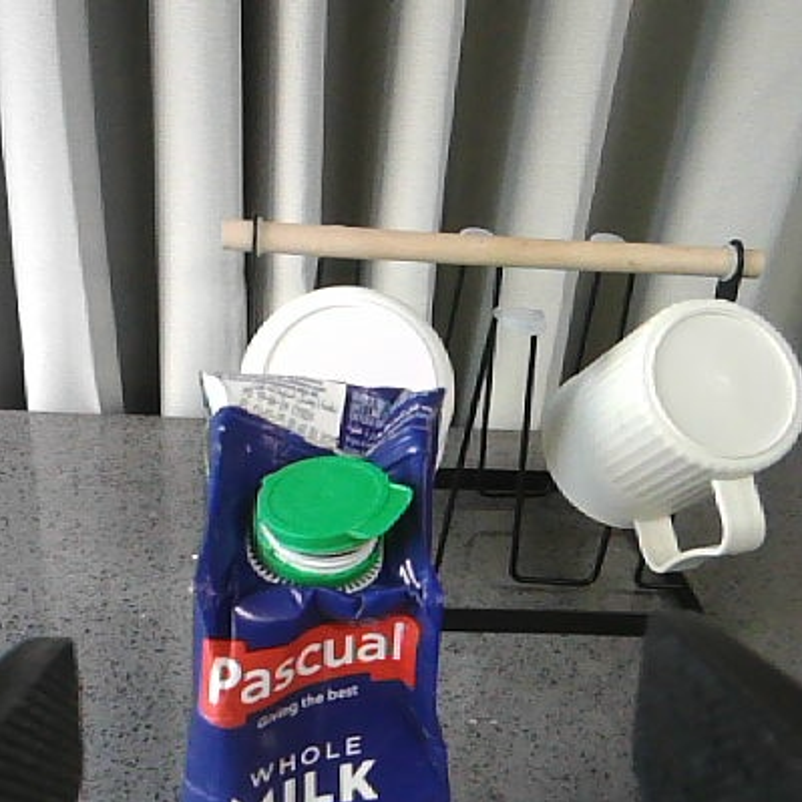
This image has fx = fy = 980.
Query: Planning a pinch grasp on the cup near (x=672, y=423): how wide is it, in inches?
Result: about 4.5in
